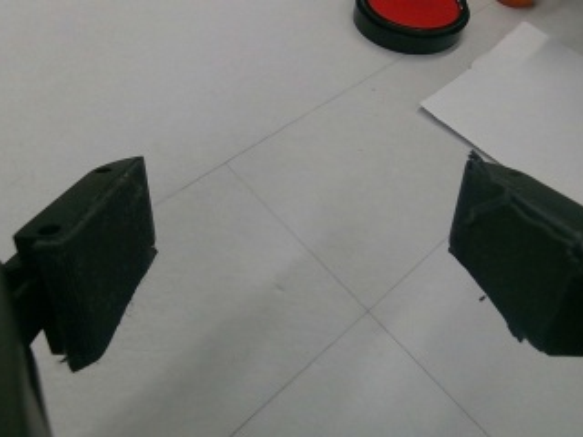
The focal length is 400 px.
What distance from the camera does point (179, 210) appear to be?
0.170 m

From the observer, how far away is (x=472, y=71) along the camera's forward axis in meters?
0.230

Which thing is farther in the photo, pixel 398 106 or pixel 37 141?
pixel 398 106

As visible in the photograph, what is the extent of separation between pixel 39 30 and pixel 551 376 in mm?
307

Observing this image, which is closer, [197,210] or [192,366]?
[192,366]

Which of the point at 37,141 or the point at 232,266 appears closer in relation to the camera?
the point at 232,266

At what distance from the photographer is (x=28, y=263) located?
68 mm

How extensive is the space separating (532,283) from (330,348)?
3.25 inches

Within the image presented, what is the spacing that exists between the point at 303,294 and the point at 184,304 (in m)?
0.045

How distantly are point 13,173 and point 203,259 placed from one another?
0.098 meters

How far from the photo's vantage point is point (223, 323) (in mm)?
146

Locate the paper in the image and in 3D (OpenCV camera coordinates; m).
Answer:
(563, 101), at (0.149, -0.065, 0.221)

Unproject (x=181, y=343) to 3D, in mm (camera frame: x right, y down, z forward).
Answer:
(-40, 45, 141)

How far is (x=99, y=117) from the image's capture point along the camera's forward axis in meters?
0.194

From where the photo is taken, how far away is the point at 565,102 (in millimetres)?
221

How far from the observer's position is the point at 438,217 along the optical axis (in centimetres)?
17.7

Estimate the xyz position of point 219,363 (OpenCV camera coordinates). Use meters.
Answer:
(-0.025, 0.051, 0.138)

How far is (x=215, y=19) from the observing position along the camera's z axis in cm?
24.3
